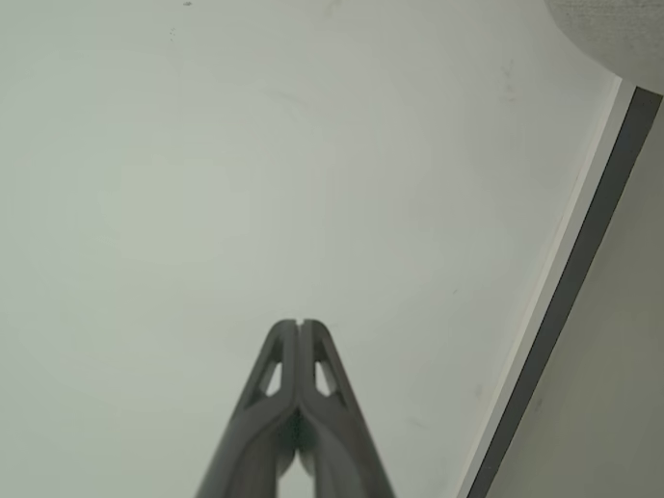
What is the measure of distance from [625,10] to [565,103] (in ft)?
1.263

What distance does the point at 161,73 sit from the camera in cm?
55.0

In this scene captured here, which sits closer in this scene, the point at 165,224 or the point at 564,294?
the point at 165,224

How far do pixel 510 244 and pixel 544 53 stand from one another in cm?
24.5

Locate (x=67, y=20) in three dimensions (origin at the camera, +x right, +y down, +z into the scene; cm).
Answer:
(-28.4, -24.5, 51.6)

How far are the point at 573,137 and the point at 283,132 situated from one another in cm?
37.3

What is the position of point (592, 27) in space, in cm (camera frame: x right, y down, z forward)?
(15.7, -13.3, 30.7)

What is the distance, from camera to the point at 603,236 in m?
0.702

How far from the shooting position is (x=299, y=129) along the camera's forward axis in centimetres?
59.6

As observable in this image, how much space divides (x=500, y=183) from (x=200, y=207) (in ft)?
1.305

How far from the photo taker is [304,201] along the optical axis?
0.634m

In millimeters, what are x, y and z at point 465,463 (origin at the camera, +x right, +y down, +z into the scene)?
(258, 413, 881)

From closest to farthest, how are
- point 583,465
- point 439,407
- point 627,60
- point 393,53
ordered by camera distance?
point 627,60 < point 393,53 < point 583,465 < point 439,407

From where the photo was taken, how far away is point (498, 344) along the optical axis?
0.770 meters

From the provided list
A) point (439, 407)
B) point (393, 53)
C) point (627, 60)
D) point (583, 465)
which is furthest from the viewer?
point (439, 407)

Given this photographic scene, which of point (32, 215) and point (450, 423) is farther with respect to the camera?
point (450, 423)

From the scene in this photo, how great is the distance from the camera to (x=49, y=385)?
27.54 inches

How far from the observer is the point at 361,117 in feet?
1.961

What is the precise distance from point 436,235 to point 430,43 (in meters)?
0.240

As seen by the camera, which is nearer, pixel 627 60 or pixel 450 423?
pixel 627 60

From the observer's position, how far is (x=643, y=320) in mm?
618

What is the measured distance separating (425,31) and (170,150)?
0.328 meters

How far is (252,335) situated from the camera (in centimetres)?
70.8
